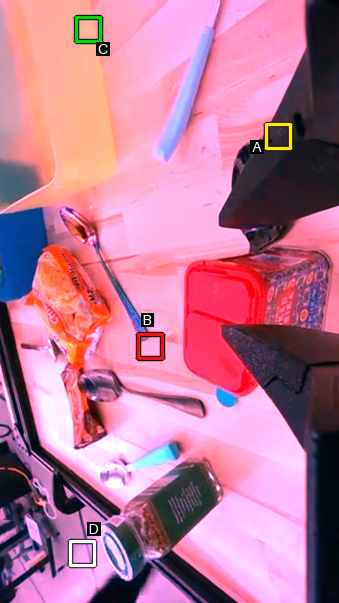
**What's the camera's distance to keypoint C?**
Approx. 0.301m.

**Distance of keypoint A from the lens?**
Approx. 0.067m.

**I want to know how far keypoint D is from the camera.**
Approx. 3.432m.

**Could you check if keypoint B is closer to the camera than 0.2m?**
No.

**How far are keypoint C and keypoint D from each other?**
Approx. 4.299m.

